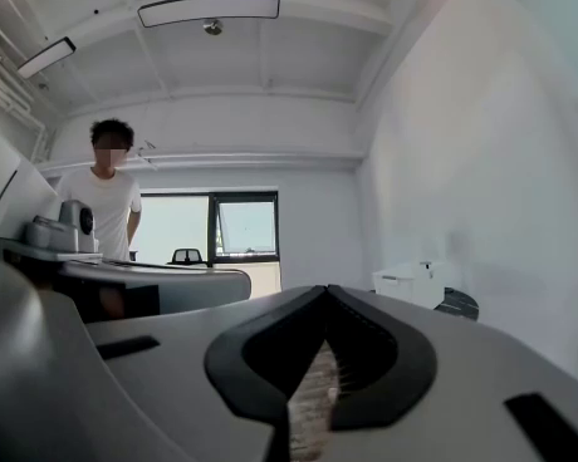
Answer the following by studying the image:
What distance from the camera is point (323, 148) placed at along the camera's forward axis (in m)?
1.85

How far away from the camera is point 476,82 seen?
46.6 cm

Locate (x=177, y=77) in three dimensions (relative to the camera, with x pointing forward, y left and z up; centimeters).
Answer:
(201.2, 167.1, 199.3)

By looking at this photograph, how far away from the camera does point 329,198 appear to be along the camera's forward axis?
7.575ft

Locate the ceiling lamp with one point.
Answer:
[207, 8]

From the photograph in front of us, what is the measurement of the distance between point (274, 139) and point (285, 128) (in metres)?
0.22

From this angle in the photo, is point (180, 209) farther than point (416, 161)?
Yes

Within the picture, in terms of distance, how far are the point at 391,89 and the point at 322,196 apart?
1.44m

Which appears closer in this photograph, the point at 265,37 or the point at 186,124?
the point at 265,37

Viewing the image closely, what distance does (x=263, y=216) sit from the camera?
2.57 m

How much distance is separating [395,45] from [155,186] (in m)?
3.26

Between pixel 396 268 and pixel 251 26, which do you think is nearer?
pixel 396 268

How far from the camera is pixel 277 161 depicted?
2.06m

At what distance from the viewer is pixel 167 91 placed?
2140 mm

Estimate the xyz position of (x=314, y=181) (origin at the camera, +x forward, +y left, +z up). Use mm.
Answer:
(2310, -313, 619)

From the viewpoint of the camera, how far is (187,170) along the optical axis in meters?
2.31

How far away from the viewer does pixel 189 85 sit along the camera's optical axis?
2194 millimetres

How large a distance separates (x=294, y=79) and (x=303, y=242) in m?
2.21
